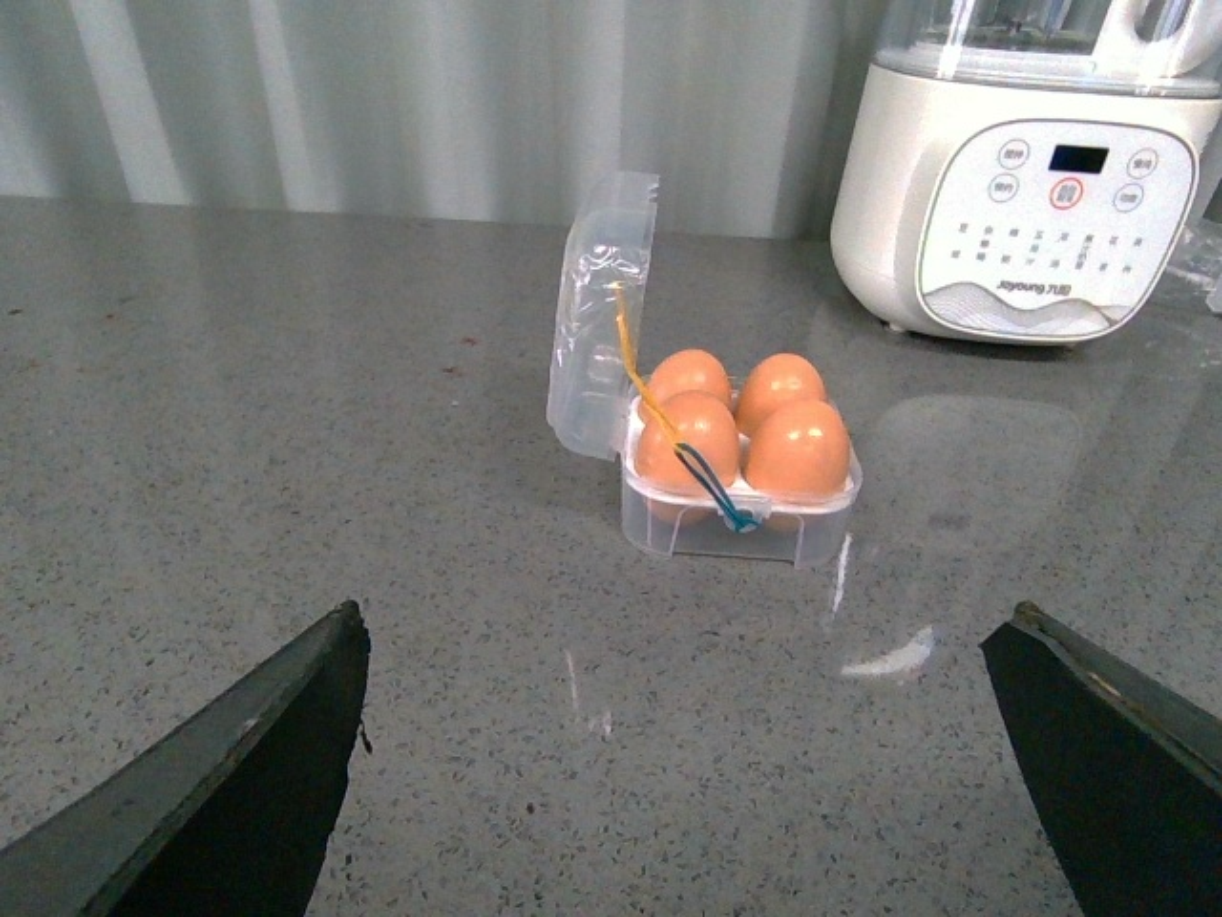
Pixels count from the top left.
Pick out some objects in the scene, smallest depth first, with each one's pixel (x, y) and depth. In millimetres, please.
1. brown egg: [800, 451], 310 mm
2. brown egg: [703, 421], 313 mm
3. brown egg: [779, 379], 346 mm
4. brown egg: [686, 369], 349 mm
5. white blender: [1016, 170], 452 mm

